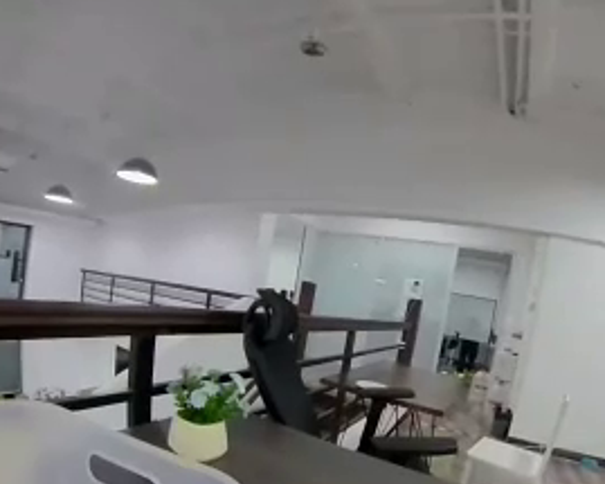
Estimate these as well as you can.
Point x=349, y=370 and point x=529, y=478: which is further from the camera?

Point x=349, y=370, by depth.

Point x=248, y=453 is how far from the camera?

It's roughly 2.0 ft from the lens.

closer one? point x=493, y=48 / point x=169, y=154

The closer one is point x=493, y=48.

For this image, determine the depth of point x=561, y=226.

Looks like 9.4 ft.

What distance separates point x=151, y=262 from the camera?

I'd say 18.6 ft.

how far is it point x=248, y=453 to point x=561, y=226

Around 11.5 ft.

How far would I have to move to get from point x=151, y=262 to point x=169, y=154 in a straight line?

It's about 5.8 ft.

